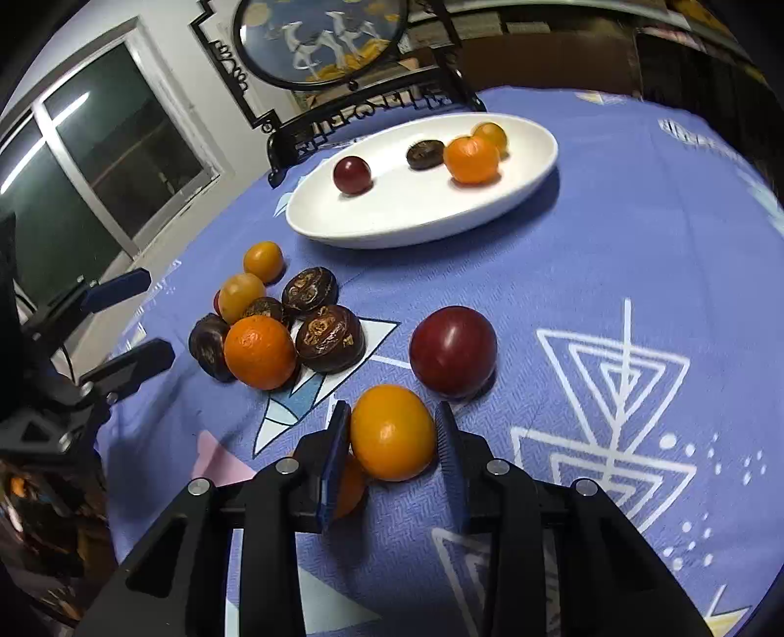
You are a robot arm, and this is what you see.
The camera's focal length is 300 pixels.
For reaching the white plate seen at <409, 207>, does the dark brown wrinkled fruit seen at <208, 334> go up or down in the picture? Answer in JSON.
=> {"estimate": "up"}
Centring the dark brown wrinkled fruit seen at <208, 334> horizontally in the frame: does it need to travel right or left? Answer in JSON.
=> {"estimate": "right"}
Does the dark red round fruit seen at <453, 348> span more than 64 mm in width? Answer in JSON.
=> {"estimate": false}
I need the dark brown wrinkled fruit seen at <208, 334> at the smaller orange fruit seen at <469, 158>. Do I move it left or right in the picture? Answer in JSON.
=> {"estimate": "right"}
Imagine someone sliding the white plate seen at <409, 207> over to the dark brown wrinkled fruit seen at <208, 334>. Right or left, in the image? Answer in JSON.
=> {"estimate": "left"}
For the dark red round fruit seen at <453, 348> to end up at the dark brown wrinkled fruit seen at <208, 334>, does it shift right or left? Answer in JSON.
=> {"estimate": "left"}
